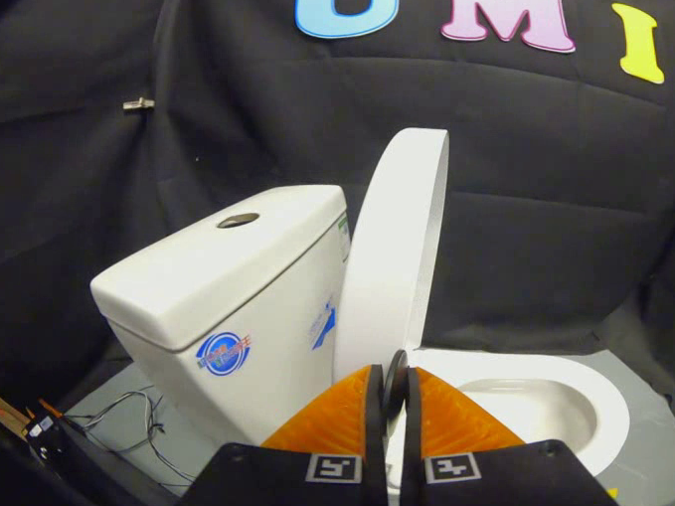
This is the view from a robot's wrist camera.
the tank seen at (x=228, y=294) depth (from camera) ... 20.6 centimeters
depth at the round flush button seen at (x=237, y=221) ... 30.8 centimeters
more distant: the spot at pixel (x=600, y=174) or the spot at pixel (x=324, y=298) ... The spot at pixel (x=600, y=174)
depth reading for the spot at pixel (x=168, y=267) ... 21.2 centimeters
